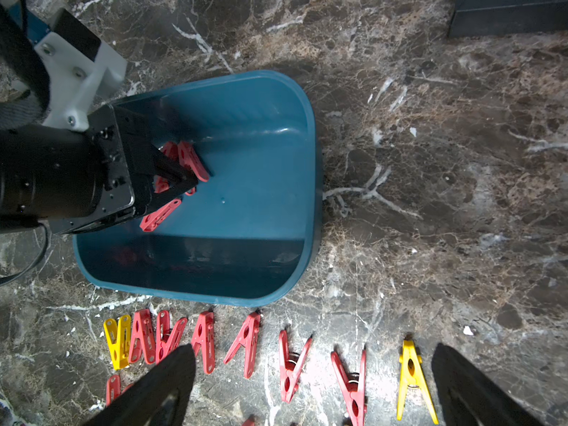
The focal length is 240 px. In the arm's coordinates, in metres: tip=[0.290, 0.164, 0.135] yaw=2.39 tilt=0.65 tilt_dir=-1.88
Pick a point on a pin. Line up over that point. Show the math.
Pin: pixel (411, 360)
Going straight down, the gripper lands at: (356, 296)
Offset right in the image ≈ 0.044 m
Offset up in the image ≈ -0.044 m
Image right, in the arm's axes = (cos(yaw), sin(yaw)) = (cos(2.39), sin(2.39)) = (-0.731, 0.683)
Image up, in the arm's axes = (-sin(yaw), cos(yaw)) = (-0.683, -0.731)
Move = offset right × image right + offset up × image up = 0.044 × (-0.731, 0.683) + (-0.044) × (-0.683, -0.731) = (-0.002, 0.062) m
New position = tip + move = (0.290, 0.164) + (-0.002, 0.062) = (0.288, 0.226) m
Length of the move = √((-0.002)² + 0.062²) = 0.062 m
Lined up already (within 0.02 m)? 0.062 ≥ 0.02, so no
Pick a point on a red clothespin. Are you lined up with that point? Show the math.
Red clothespin: pixel (290, 370)
Going straight down, the gripper lands at: (356, 296)
Offset right in the image ≈ -0.058 m
Offset up in the image ≈ -0.062 m
Image right, in the arm's axes = (cos(yaw), sin(yaw)) = (cos(2.39), sin(2.39)) = (-0.731, 0.683)
Image up, in the arm's axes = (-sin(yaw), cos(yaw)) = (-0.683, -0.731)
Move = offset right × image right + offset up × image up = -0.058 × (-0.731, 0.683) + (-0.062) × (-0.683, -0.731) = (0.085, 0.006) m
New position = tip + move = (0.290, 0.164) + (0.085, 0.006) = (0.375, 0.170) m
Length of the move = √(0.085² + 0.006²) = 0.085 m
Lined up (within 0.02 m)? 0.085 ≥ 0.02, so no
